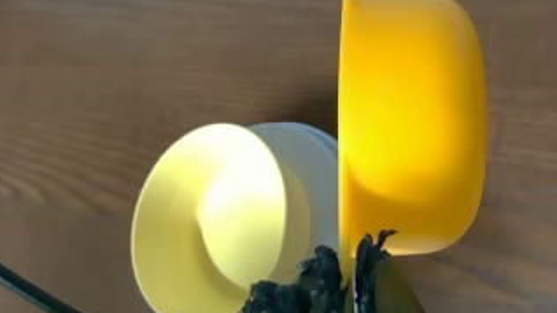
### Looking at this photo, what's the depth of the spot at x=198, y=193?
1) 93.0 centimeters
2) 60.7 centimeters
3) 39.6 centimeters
3

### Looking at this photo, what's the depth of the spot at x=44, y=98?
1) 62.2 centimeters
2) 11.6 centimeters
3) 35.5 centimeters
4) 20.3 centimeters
1

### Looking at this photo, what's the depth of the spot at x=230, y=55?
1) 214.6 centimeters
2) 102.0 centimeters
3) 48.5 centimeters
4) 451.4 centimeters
3

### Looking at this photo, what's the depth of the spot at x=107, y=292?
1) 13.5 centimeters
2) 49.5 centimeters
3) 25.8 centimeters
2

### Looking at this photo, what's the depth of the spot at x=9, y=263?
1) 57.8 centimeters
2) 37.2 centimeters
1

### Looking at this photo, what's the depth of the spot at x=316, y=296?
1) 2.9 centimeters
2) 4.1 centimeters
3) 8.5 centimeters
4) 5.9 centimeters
3

